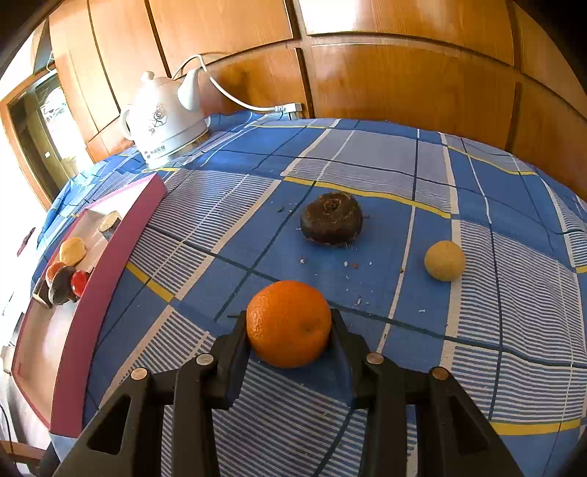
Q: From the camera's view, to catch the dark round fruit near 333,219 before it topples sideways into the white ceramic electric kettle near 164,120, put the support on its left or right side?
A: left
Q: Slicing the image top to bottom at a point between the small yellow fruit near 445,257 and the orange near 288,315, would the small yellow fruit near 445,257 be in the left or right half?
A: right
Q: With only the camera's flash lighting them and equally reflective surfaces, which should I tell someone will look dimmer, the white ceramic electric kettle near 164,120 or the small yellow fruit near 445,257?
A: the white ceramic electric kettle
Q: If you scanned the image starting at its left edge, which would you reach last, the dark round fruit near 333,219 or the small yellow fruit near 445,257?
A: the small yellow fruit
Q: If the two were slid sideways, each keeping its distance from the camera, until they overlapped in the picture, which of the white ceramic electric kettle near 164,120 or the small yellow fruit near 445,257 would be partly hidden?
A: the white ceramic electric kettle
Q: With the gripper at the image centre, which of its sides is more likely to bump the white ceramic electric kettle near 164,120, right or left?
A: left
